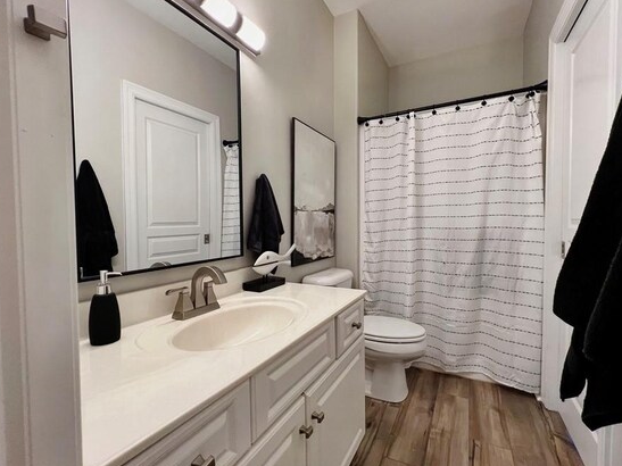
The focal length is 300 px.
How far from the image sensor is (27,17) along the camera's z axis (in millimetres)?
305

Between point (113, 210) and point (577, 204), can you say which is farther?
point (577, 204)

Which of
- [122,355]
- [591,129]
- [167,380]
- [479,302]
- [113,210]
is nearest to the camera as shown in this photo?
[167,380]

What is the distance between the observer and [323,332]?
991 millimetres

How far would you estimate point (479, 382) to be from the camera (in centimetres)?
194

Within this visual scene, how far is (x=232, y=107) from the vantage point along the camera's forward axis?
1.33 meters

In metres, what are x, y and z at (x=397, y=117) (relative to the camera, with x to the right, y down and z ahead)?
(0.63, -0.83, 2.12)

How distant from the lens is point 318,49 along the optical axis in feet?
6.72

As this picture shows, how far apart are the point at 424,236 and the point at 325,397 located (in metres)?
1.41

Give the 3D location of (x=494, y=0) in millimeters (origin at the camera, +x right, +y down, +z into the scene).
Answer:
(1290, -1630, 2014)

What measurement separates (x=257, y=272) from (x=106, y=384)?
844 mm

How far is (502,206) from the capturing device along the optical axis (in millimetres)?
1798

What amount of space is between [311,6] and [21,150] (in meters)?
2.18

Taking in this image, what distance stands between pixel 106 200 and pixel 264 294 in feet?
2.20

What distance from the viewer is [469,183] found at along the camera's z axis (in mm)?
1901

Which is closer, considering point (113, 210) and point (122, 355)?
point (122, 355)

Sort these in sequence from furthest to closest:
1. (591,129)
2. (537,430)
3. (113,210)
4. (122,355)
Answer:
(537,430)
(591,129)
(113,210)
(122,355)

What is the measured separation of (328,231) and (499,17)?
6.83 feet

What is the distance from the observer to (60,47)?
13.3 inches

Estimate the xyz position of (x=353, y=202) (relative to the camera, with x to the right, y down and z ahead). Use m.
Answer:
(0.33, -0.23, 2.26)

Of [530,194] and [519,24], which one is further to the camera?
[519,24]

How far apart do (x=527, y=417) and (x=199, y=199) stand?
204cm

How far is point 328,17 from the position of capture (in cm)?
217
